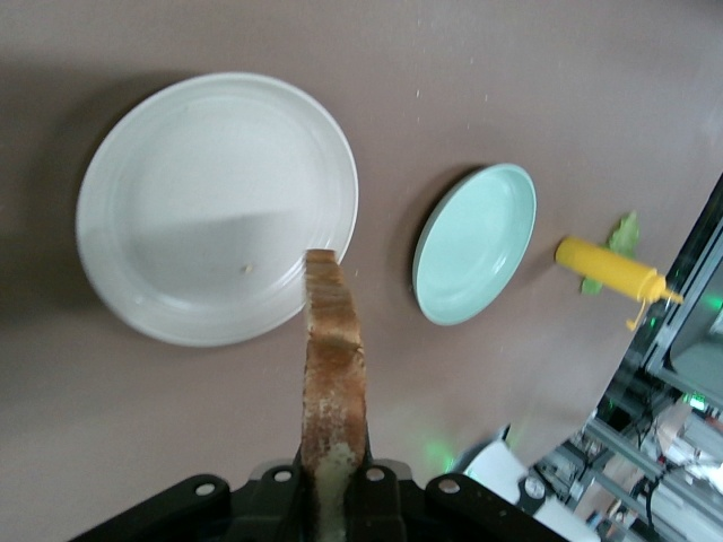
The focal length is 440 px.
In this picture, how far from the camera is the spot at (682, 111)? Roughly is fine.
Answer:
77 cm.
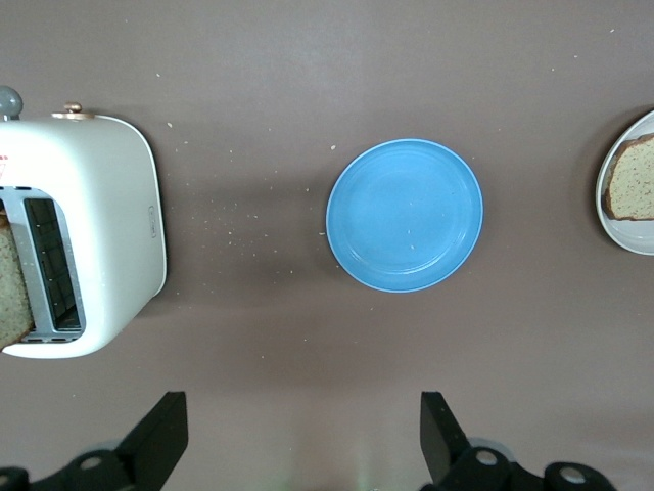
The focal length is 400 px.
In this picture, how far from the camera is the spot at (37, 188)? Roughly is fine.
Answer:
33 cm.
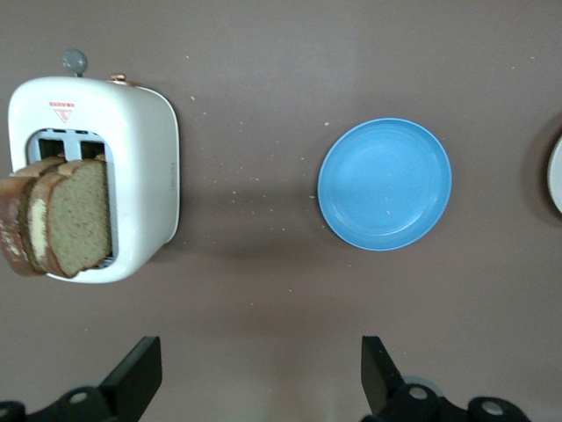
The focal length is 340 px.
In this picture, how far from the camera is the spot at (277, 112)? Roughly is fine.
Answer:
49 cm.
